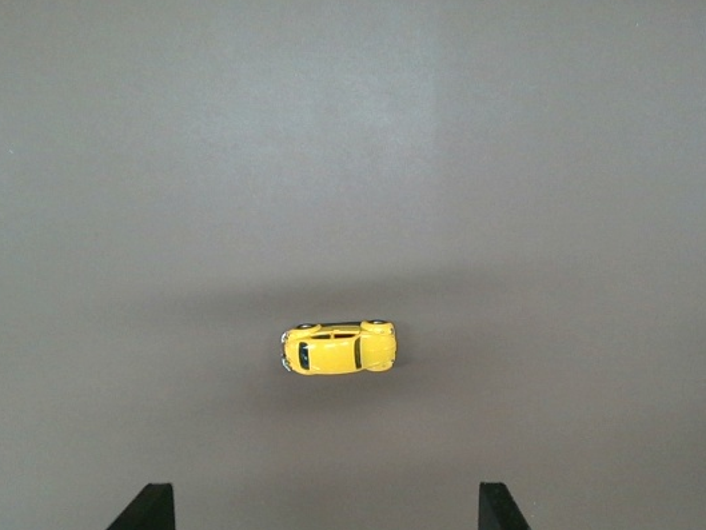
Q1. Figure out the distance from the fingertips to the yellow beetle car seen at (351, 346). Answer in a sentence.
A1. The straight-line distance between the gripper tips and the yellow beetle car seen at (351, 346) is 309 millimeters.

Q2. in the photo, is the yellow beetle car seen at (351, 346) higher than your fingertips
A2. Yes.

